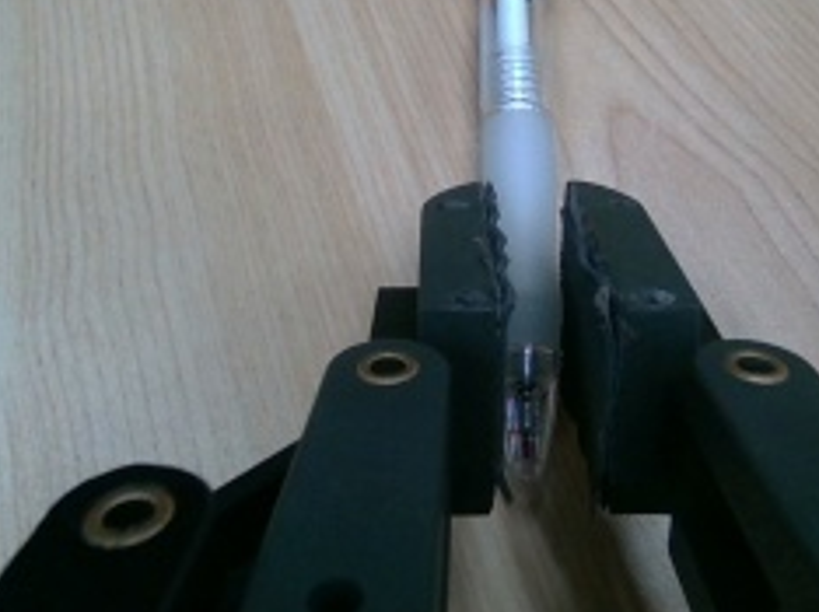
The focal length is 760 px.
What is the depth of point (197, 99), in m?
0.140
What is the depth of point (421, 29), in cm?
14.4
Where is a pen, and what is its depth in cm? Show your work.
Location: (519, 173)
Edges: (480, 133), (550, 132)
Span in pixels = sqrt((550 - 480)**2 + (133 - 132)**2) = 70 px
Actual span ~ 1.0 cm
Distance from the camera = focal length * actual span / span in pixels = 760 * 1.0 / 70 = 10.9 cm
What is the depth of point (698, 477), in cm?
7.0
